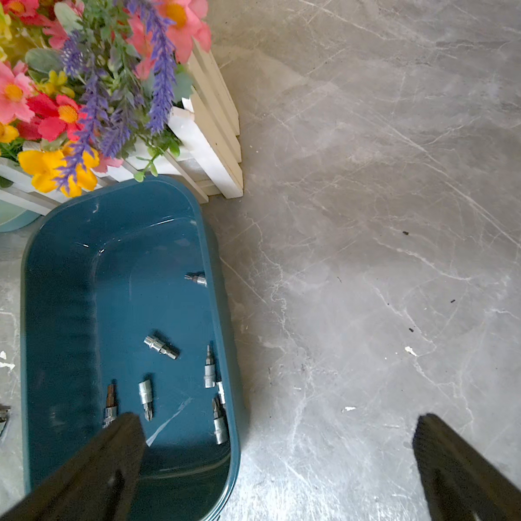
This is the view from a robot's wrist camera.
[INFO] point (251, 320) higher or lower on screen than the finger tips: higher
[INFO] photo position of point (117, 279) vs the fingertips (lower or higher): higher
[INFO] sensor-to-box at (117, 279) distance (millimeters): 302
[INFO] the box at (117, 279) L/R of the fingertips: left
